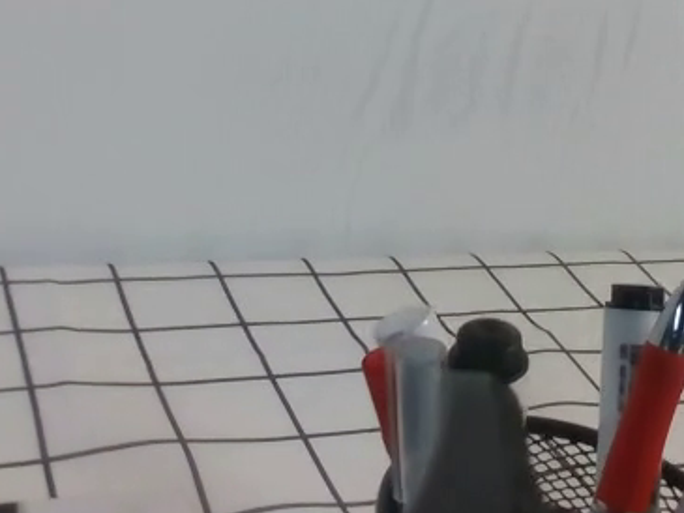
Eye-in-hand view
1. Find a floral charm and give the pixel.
The camera can't see the floral charm from here.
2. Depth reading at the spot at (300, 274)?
Roughly 59.4 centimeters.
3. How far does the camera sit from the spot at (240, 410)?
Roughly 47.8 centimeters.
